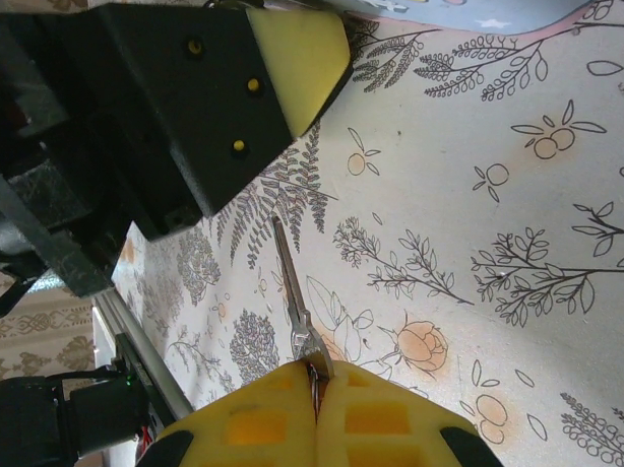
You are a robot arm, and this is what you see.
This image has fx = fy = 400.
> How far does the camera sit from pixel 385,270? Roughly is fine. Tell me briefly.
The depth of pixel 385,270 is 136 mm.
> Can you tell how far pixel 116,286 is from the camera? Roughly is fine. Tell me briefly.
The distance from the camera to pixel 116,286 is 494 mm.
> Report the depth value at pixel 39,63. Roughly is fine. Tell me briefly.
The camera sees pixel 39,63 at a depth of 80 mm.
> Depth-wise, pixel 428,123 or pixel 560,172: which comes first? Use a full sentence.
From the camera's viewpoint, the closer of pixel 428,123 and pixel 560,172 is pixel 560,172.
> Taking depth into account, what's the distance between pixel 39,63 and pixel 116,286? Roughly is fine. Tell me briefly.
Between pixel 39,63 and pixel 116,286, the distance is 466 mm.
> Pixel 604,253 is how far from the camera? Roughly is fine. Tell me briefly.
Along the camera's viewing axis, pixel 604,253 is 85 mm out.
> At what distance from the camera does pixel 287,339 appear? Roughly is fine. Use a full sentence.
From the look of it, pixel 287,339 is 189 mm from the camera.
